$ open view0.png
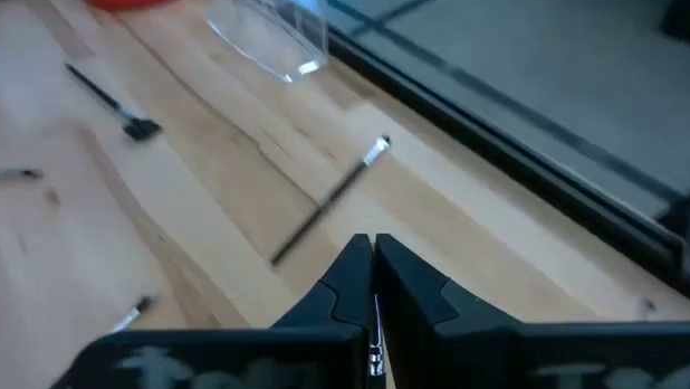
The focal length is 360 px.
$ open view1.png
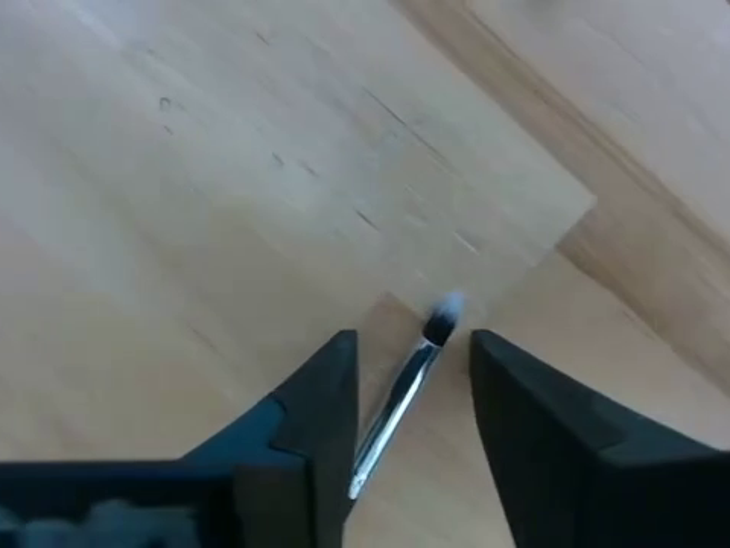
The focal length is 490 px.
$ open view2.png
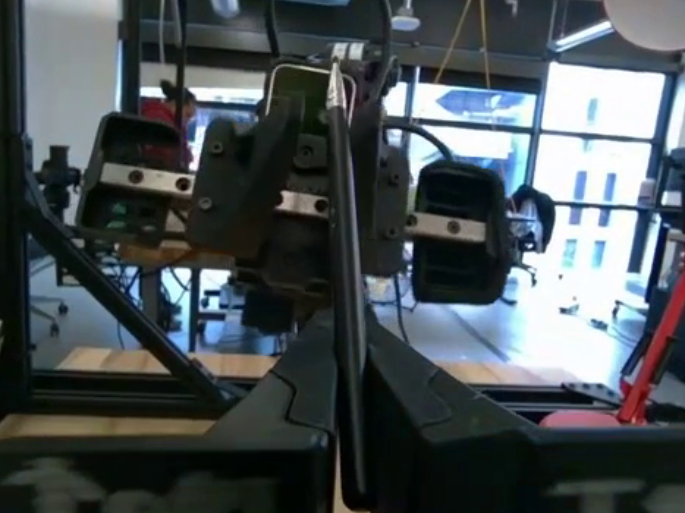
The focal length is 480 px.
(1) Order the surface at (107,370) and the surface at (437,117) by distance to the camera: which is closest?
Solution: the surface at (107,370)
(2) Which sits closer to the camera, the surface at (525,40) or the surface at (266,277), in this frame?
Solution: the surface at (266,277)
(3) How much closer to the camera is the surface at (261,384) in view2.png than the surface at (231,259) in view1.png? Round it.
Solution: 4cm
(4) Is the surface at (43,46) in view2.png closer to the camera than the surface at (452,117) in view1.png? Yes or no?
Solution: no
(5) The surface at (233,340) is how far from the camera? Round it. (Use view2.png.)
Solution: 255cm
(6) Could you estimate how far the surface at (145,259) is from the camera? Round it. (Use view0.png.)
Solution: 24cm
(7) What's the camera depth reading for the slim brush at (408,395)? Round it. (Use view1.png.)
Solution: 11cm
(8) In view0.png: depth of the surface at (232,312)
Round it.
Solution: 22cm
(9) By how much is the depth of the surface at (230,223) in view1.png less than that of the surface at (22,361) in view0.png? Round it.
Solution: 10cm
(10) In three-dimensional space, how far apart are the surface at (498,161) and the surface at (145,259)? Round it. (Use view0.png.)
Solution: 27cm
